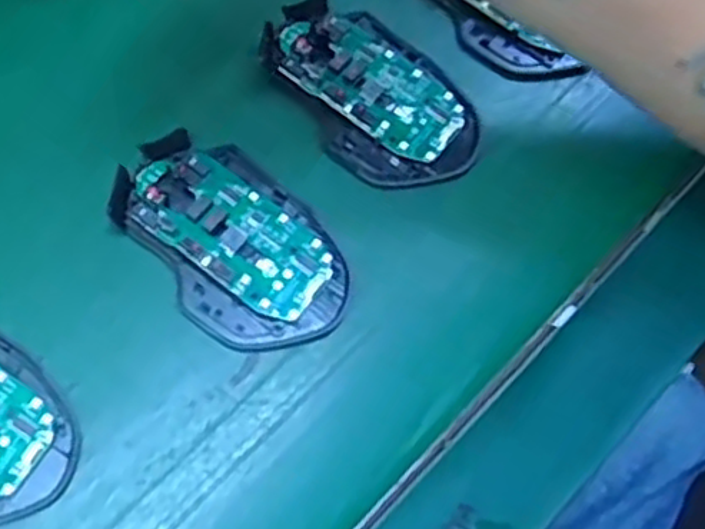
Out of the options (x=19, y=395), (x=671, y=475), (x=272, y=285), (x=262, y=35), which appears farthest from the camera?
(x=671, y=475)

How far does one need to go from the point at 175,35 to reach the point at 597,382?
0.264 metres

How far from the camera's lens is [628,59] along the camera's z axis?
35.9 centimetres

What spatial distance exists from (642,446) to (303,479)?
24.9 centimetres

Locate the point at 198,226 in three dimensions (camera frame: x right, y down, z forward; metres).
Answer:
(-0.070, -0.017, 0.384)

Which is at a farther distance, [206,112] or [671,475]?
[671,475]

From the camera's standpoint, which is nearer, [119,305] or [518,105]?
[119,305]

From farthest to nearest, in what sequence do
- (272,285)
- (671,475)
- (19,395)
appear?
(671,475) > (272,285) > (19,395)

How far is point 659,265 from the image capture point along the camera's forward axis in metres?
0.438

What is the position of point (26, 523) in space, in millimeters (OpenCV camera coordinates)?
(-132, 105, 336)

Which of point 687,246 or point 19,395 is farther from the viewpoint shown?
point 687,246

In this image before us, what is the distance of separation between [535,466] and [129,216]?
0.211m

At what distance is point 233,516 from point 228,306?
0.090 metres

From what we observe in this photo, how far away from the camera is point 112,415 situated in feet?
1.179

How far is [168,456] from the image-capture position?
1.174 ft

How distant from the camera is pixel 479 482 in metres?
0.380

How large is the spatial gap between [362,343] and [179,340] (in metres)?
0.082

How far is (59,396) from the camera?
358 millimetres

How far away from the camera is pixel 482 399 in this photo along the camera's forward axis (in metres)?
0.399

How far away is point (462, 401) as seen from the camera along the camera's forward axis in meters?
0.397

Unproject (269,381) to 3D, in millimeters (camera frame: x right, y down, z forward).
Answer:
(-37, 51, 376)

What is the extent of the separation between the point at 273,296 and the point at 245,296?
0.042ft

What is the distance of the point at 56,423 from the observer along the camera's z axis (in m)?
0.348
